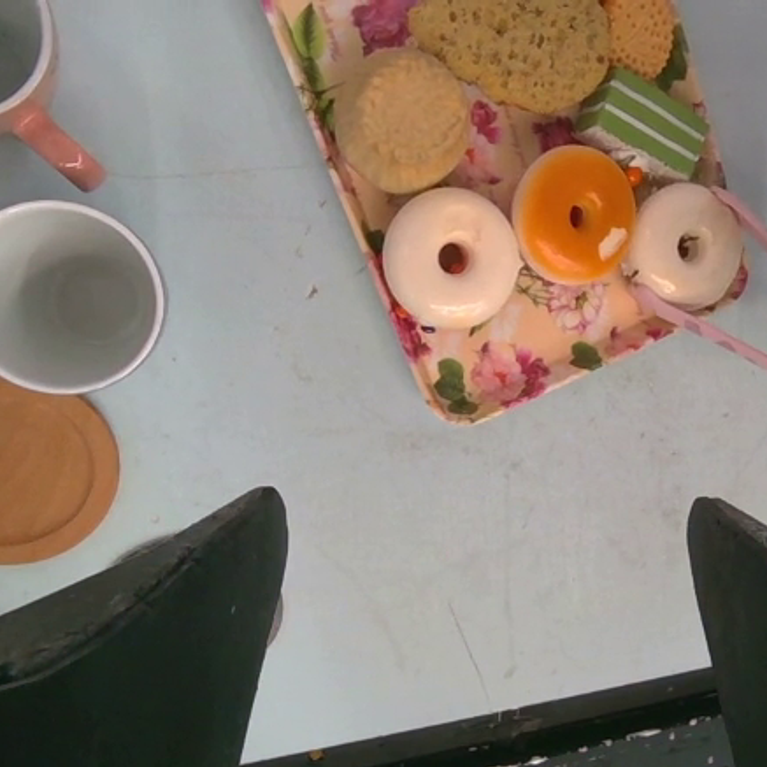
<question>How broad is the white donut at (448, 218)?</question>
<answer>Just about 6.8 centimetres.</answer>
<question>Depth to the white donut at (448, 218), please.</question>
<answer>Maybe 36.5 centimetres.</answer>
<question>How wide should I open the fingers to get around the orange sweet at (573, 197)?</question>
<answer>Just about 6.6 centimetres.</answer>
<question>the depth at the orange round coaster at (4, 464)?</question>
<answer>It's roughly 33.9 centimetres from the lens.</answer>
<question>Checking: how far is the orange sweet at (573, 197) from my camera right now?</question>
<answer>About 38.3 centimetres from the camera.</answer>
